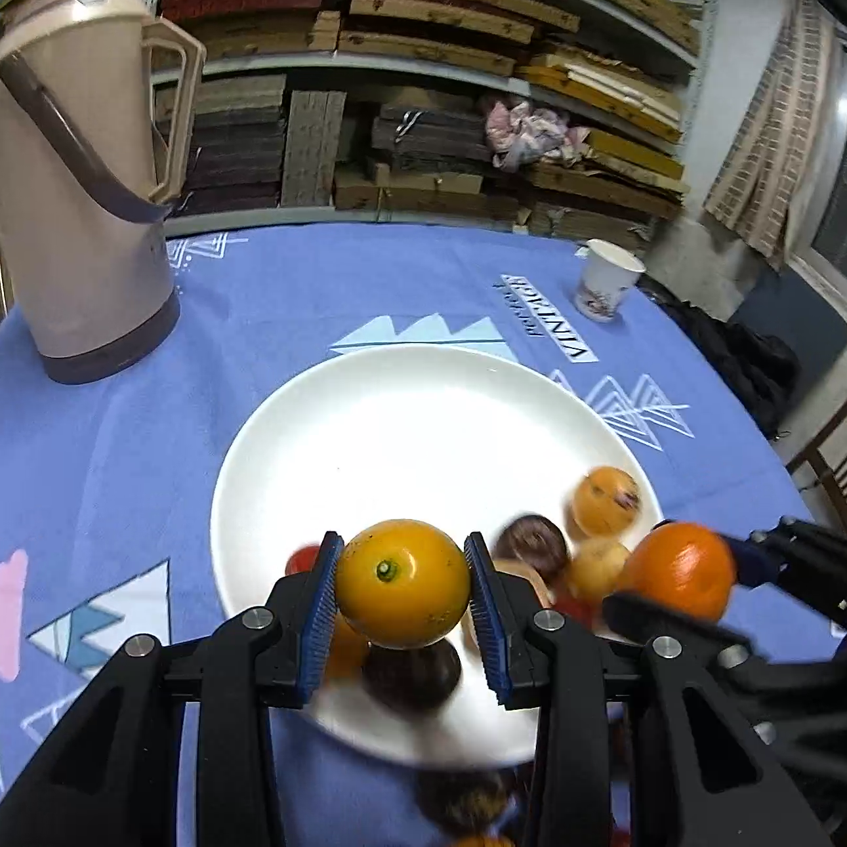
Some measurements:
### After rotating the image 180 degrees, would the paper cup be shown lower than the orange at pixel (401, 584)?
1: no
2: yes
2: yes

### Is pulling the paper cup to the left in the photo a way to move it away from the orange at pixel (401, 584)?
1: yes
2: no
2: no

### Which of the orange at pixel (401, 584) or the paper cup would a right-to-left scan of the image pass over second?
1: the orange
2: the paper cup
1: the orange

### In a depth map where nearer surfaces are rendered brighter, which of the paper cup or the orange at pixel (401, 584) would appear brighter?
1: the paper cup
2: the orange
2: the orange

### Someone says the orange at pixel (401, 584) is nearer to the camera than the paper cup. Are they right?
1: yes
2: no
1: yes

